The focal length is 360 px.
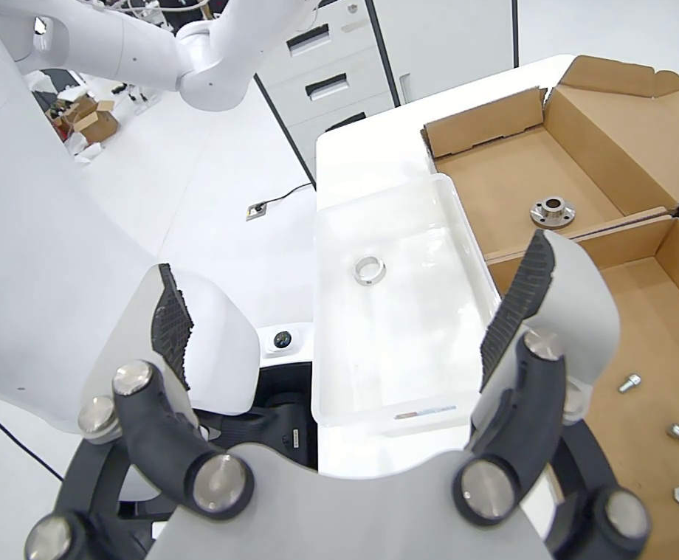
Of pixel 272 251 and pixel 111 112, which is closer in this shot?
pixel 272 251

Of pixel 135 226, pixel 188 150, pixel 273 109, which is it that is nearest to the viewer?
pixel 273 109

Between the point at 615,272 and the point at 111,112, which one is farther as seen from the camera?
the point at 111,112

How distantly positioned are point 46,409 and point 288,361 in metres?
0.29

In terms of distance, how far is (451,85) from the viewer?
98.5cm

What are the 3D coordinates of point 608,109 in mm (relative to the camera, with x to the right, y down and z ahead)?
(418, -263, 487)

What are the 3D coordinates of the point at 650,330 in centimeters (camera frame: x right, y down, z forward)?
(32.8, 5.7, 34.8)

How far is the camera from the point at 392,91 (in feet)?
3.24

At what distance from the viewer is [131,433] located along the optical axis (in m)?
0.07

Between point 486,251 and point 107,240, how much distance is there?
1.538ft

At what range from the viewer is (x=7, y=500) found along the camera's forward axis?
1.54 metres

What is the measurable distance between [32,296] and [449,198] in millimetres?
455

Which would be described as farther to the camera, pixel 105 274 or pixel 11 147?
pixel 105 274

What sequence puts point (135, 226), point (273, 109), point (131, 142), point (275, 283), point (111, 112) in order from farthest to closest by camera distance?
point (111, 112) > point (131, 142) > point (135, 226) > point (275, 283) > point (273, 109)

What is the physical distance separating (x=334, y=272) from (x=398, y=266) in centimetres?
10.4

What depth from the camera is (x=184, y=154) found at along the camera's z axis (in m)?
2.97

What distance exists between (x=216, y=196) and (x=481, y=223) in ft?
7.13

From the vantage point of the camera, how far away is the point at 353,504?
58 mm

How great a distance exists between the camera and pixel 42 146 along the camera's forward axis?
1.075 feet

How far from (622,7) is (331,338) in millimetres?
2996

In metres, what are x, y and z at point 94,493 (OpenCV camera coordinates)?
(-0.047, 0.041, 0.072)

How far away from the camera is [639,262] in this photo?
1.284ft

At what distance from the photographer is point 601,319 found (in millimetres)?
71
